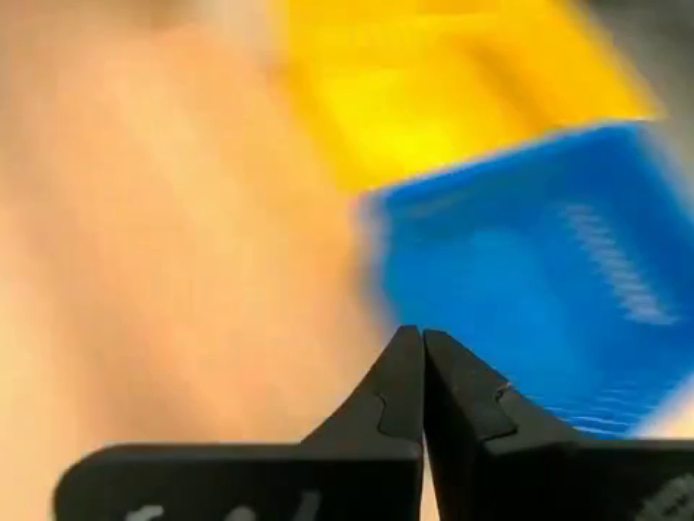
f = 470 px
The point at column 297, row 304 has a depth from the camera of 19.8 cm.
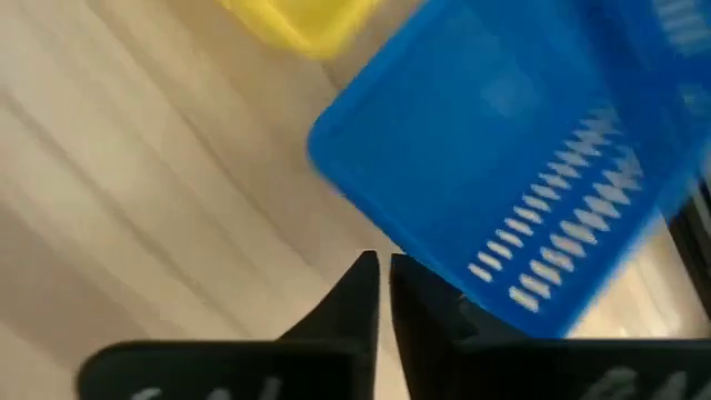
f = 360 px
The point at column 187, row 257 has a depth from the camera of 13.3 cm.
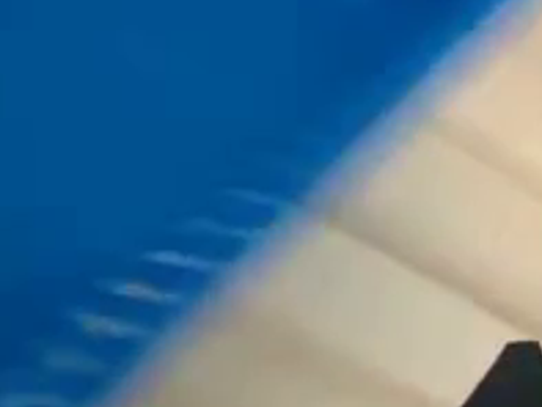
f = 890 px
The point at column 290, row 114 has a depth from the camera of 18.6 cm.
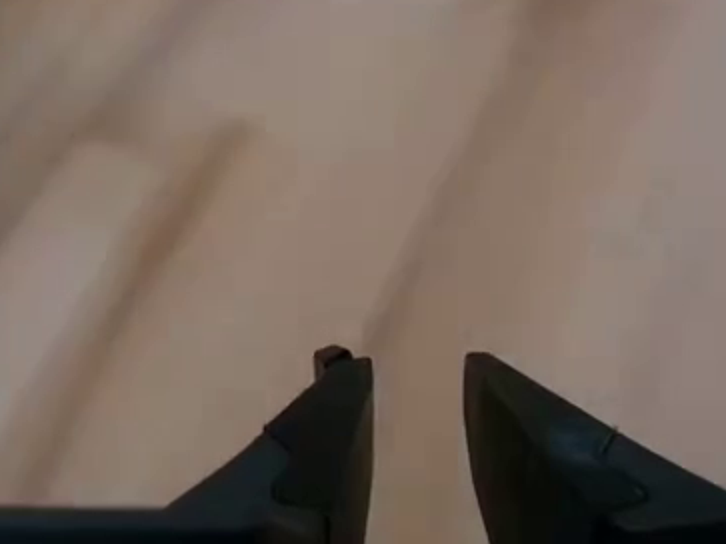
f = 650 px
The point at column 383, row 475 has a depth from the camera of 17.2 cm.
